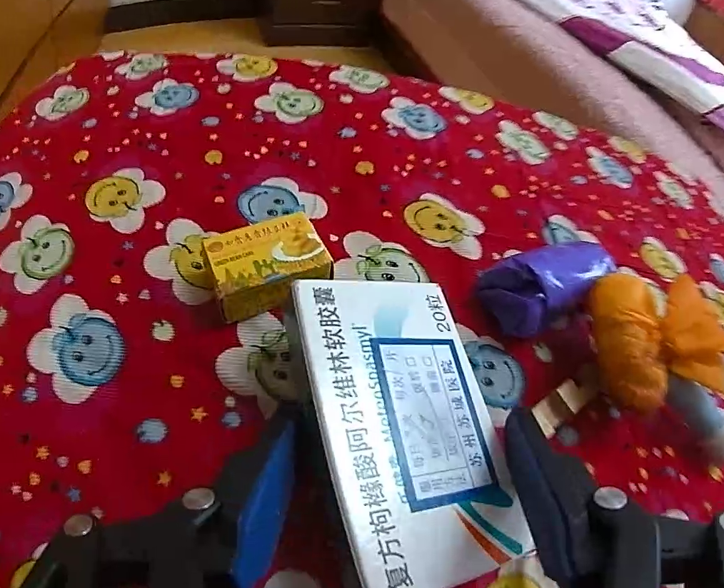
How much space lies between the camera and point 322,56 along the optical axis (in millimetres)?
1426

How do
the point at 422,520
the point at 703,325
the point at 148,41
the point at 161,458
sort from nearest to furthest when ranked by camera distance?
the point at 422,520 → the point at 161,458 → the point at 703,325 → the point at 148,41

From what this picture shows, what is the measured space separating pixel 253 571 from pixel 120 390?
8.4 cm

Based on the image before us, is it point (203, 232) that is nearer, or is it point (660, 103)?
point (203, 232)

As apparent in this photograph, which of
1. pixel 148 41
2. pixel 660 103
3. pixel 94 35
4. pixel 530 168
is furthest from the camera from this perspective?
pixel 148 41

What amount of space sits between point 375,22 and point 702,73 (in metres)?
1.238

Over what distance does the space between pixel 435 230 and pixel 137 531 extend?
0.536ft

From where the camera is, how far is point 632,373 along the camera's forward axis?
0.131m

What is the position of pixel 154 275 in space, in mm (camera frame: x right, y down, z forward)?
(-79, -7, 153)

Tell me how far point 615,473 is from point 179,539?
14.9 centimetres

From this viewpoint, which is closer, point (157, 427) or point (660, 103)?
point (157, 427)

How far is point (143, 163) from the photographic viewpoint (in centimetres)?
18.6

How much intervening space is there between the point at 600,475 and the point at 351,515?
104 millimetres

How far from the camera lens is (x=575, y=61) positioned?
75.4 centimetres

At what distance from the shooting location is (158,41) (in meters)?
1.367

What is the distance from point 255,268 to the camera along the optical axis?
0.142 metres

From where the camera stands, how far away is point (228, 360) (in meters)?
0.140

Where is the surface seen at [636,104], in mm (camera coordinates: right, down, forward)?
(536, -386, 691)

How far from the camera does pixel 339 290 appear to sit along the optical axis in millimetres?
124

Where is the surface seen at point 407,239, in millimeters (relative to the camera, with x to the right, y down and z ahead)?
(19, -23, 185)

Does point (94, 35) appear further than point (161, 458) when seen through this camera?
Yes

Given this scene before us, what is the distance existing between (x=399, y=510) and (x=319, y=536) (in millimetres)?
35

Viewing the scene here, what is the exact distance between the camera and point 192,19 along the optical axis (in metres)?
1.488
